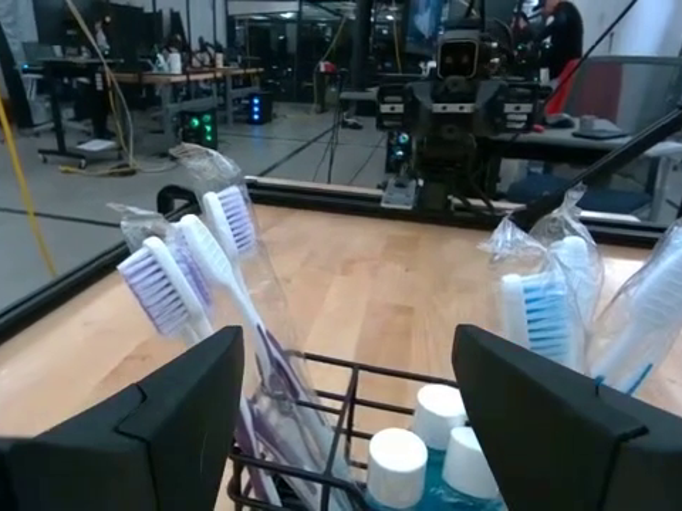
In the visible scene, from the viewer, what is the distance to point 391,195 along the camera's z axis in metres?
0.805

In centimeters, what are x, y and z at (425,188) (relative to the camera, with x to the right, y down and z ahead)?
(13.3, -10.8, 75.3)

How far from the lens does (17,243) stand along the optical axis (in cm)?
266.1

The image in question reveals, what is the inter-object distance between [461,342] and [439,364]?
31.3 cm

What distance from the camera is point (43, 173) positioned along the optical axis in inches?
159.81

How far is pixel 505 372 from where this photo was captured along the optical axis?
0.086m

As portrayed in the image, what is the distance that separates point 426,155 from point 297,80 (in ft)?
17.741

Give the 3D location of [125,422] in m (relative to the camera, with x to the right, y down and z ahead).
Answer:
(-0.029, 0.023, 0.060)

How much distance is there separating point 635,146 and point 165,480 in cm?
76.5

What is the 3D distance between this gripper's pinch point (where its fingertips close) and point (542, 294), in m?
0.086

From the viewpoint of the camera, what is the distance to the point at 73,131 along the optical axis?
4872mm

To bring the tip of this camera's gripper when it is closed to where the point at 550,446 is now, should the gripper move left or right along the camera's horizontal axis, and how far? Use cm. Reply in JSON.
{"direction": "right", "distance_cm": 3.2}

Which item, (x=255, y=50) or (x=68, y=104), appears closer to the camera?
(x=68, y=104)

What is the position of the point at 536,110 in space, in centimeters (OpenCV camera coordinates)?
(21.8, -16.4, 53.6)

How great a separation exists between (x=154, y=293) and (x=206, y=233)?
0.039 meters

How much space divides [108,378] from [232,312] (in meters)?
0.235

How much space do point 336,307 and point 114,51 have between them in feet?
16.144

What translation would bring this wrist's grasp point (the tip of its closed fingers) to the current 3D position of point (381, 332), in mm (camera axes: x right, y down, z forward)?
(36, 54, 333)

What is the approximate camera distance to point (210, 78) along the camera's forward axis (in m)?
5.165

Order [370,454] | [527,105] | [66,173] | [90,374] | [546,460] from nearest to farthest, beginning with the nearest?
[546,460] < [370,454] < [90,374] < [527,105] < [66,173]

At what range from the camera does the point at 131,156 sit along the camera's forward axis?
176.33 inches

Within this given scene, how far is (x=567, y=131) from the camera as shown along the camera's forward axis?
4.442 feet

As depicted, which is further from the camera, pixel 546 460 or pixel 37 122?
pixel 37 122

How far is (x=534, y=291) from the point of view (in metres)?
0.163

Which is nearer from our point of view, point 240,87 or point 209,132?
point 209,132

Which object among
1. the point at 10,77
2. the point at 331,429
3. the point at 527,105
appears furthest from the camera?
the point at 10,77

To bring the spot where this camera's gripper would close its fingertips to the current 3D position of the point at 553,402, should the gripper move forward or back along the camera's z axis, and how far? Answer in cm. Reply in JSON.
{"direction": "back", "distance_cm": 3.7}
